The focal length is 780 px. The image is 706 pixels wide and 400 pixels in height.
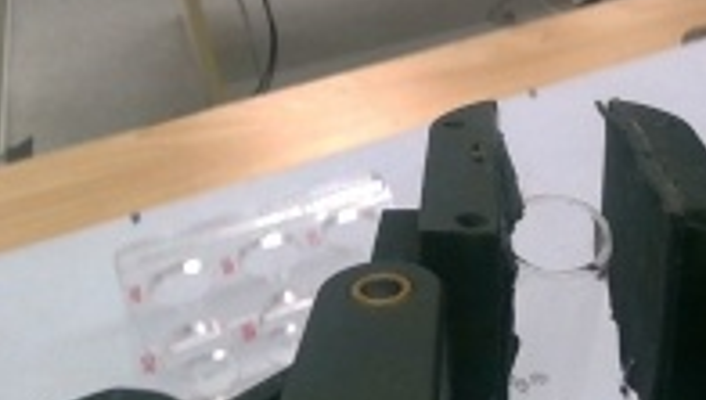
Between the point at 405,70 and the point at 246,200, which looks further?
the point at 405,70

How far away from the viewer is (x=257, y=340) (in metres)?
0.200

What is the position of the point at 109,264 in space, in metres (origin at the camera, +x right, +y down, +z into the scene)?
(-0.096, 0.026, 0.335)

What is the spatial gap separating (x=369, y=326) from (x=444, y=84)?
39.1 centimetres

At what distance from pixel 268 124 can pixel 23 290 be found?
15.6 cm

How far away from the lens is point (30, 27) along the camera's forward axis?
7.059 ft

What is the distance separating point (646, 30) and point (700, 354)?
0.442 meters

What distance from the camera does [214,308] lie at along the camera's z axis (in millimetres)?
210

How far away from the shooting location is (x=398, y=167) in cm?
36.0

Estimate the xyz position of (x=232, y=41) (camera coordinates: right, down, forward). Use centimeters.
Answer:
(-26.7, -36.2, 182.0)

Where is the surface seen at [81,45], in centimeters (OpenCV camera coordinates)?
(-66.2, -38.7, 203.6)

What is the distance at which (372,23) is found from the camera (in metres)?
1.955

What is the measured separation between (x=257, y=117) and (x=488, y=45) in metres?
0.150

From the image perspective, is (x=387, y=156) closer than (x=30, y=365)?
No

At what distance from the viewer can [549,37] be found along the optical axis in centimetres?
47.9

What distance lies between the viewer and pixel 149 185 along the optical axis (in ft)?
1.337

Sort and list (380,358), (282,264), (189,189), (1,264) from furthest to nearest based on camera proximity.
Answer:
1. (189,189)
2. (1,264)
3. (282,264)
4. (380,358)

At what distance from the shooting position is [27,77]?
75.87 inches

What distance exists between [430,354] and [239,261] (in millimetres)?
161

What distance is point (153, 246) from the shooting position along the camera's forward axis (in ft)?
0.755

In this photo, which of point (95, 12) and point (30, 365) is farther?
point (95, 12)

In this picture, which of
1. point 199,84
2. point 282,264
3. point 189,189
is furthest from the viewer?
point 199,84

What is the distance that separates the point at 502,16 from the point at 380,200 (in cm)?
177.2
